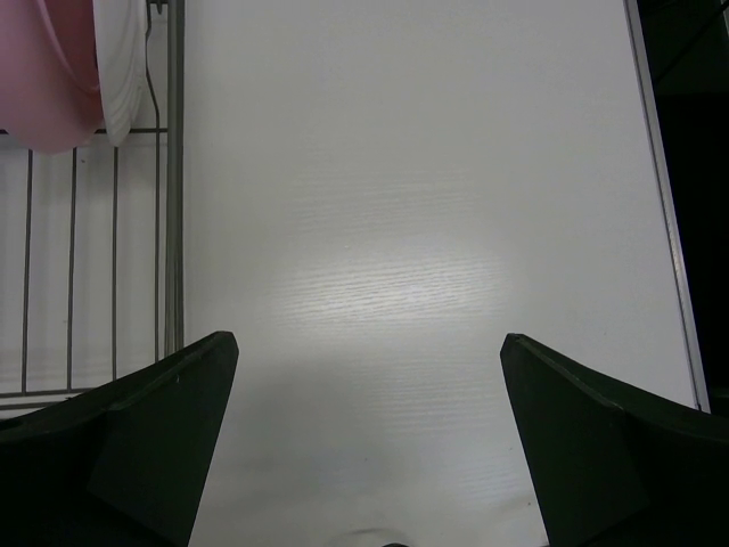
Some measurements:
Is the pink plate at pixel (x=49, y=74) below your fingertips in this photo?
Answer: No.
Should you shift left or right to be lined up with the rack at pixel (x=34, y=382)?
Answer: Left, I think.
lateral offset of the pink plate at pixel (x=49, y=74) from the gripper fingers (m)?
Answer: Looks like 0.164 meters left.
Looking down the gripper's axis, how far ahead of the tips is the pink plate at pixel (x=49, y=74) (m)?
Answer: 0.151 meters forward.
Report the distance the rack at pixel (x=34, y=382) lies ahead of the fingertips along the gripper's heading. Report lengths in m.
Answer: 0.077 meters in the pointing direction.
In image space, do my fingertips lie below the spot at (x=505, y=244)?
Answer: Yes.
